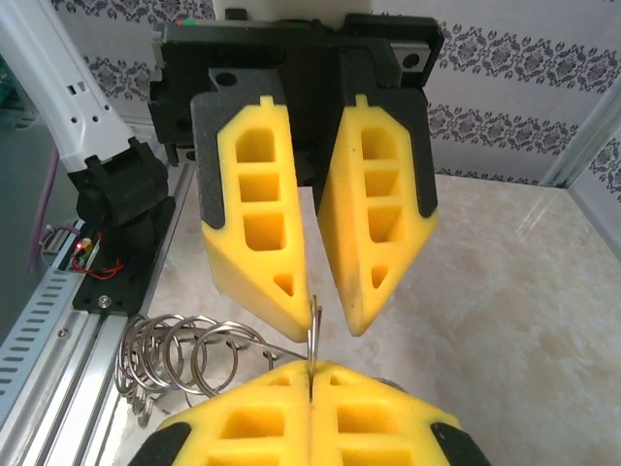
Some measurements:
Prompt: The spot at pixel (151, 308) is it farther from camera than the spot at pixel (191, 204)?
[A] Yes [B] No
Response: [B] No

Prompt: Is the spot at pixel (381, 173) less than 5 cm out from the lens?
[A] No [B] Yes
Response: [A] No

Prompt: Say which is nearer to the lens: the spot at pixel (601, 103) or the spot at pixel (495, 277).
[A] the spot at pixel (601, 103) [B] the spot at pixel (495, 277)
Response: [B] the spot at pixel (495, 277)

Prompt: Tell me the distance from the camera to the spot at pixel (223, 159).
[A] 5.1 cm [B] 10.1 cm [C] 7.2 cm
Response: [B] 10.1 cm

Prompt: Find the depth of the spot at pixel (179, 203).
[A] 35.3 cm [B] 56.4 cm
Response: [B] 56.4 cm

